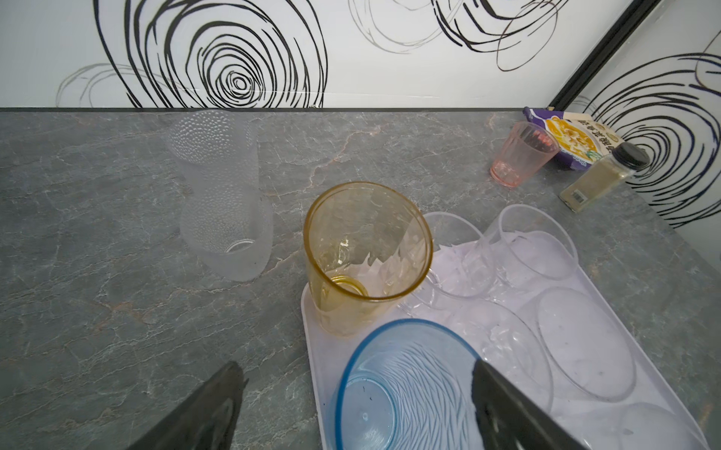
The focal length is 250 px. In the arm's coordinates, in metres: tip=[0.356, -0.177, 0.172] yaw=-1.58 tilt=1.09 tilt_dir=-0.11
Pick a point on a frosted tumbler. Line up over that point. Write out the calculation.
Frosted tumbler: pixel (529, 149)
Spot straight below the gripper: (345, 382)
Offset right in the image ~ 0.278 m
Offset up in the image ~ 0.293 m
Image right, in the arm's axes = (cos(yaw), sin(yaw)) = (cos(-1.58), sin(-1.58)) = (-0.009, -1.000)
Image up, in the arm's axes = (-sin(yaw), cos(yaw)) = (1.000, -0.009)
Move = offset right * image right + offset up * image up = 0.278 * (-0.009, -1.000) + 0.293 * (1.000, -0.009) = (0.290, -0.281) m
Goal = tip + move = (0.356, -0.177) + (0.290, -0.281) = (0.646, -0.458) m
Distance to move = sqrt(0.290**2 + (-0.281)**2) = 0.404 m
Lined up already (within 0.02 m)? 0.404 >= 0.02, so no
